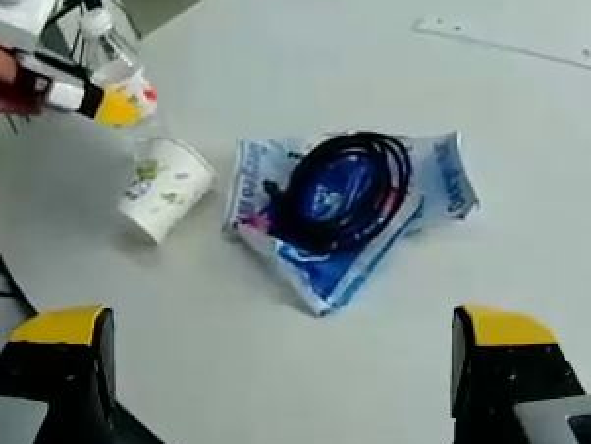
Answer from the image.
Need depth of the blue bag near (346, 183) from the camera. Roughly is fine.
=> I'd say 33 cm.
In the actual world, the paper cup near (160, 189) is how far from the blue bag near (346, 183)? Roughly is fine.
=> Just about 15 cm.
Would you say the paper cup near (160, 189) is behind the white strip near (513, 44), depth-wise, from the camera's view?
=> no
What distance separates point (218, 311) from the camera? Roughly is fine.
=> It's about 31 cm away.
